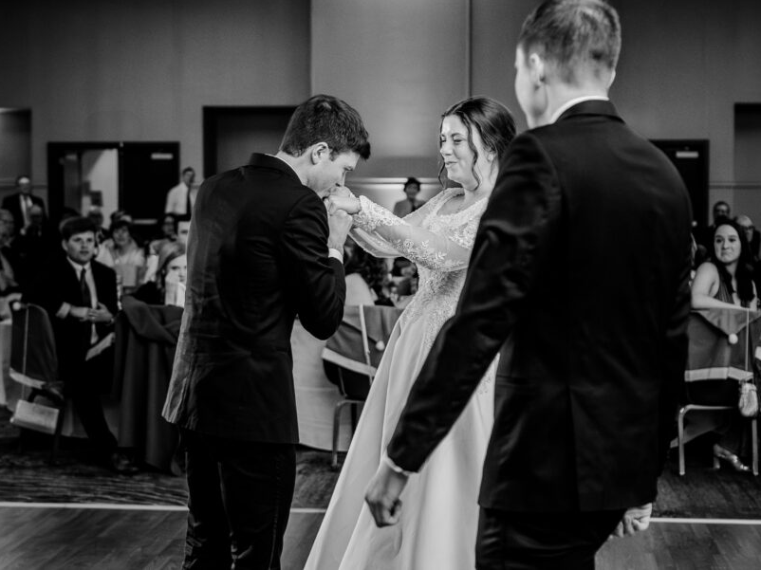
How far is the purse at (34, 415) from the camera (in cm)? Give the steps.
Edge pixels: (13, 410), (58, 422)
Real size: about 23.8 cm
Size in the image = sqrt((58 - 13)^2 + (422 - 410)^2) = 47 px
Focal length: about 1100 px
Depth = focal length * real size / size in the image = 1100 * 23.8 / 47 = 557.0 cm
